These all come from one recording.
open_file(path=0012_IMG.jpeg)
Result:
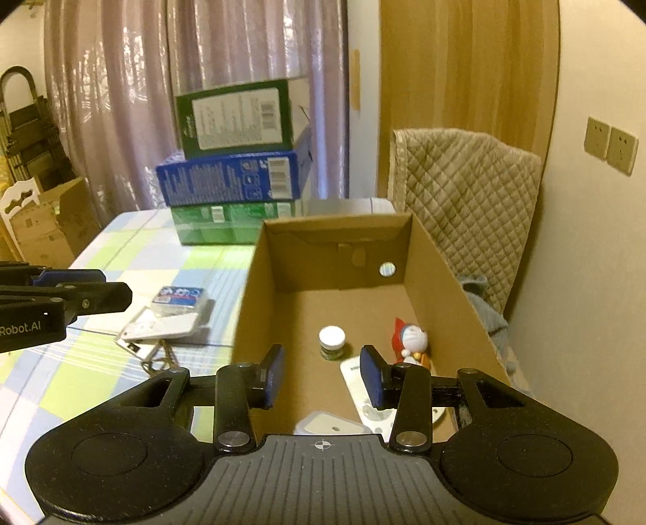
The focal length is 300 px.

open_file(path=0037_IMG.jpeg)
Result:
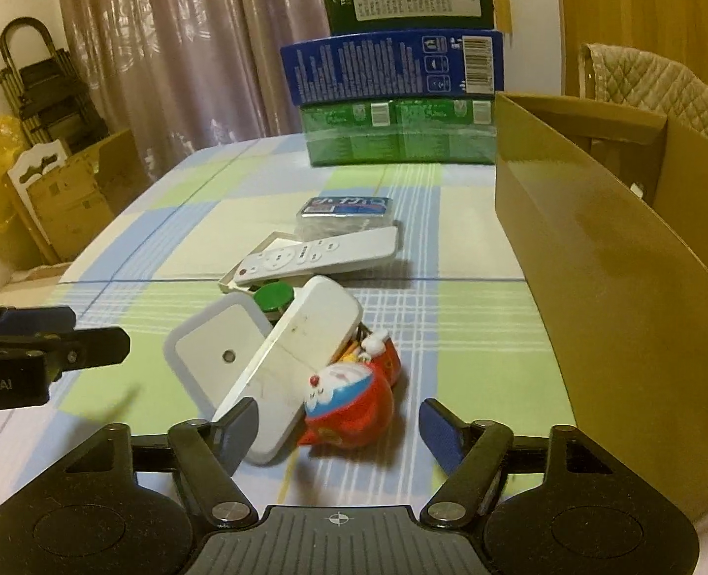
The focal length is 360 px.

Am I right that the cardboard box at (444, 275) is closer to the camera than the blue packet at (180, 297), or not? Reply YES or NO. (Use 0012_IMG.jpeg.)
YES

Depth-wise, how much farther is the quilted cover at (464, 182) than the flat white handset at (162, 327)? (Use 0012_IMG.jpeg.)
24.8 cm

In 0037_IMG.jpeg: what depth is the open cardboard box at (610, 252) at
13.2 cm

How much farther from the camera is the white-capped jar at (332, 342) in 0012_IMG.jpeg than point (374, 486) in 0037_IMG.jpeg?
19.0 cm

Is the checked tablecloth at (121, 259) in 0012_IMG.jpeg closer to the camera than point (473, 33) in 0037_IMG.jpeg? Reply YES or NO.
NO

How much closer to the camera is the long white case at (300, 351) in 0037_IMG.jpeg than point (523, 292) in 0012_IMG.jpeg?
61.9 cm

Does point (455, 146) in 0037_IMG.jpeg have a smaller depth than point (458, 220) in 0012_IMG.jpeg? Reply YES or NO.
YES

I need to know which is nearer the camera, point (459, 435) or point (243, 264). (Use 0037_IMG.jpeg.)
point (459, 435)

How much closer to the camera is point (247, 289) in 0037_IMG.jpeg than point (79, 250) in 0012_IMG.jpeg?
71.1 cm

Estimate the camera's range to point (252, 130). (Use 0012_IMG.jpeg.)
44.5 cm

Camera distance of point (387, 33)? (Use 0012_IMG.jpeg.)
47.9 cm

